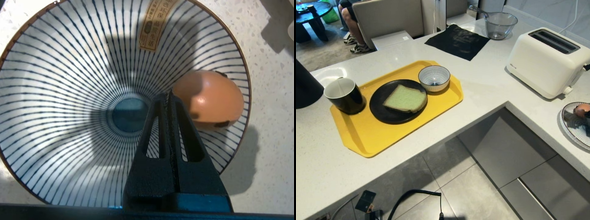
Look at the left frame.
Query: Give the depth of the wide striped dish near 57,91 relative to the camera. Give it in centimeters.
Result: 14.6 centimeters
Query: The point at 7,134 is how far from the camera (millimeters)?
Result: 133 millimeters
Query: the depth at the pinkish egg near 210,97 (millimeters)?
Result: 137 millimeters
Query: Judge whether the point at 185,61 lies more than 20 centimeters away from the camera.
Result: no
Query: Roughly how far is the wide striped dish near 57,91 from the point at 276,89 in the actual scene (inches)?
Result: 7.9 inches
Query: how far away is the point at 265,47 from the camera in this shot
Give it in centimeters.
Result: 17.7 centimeters
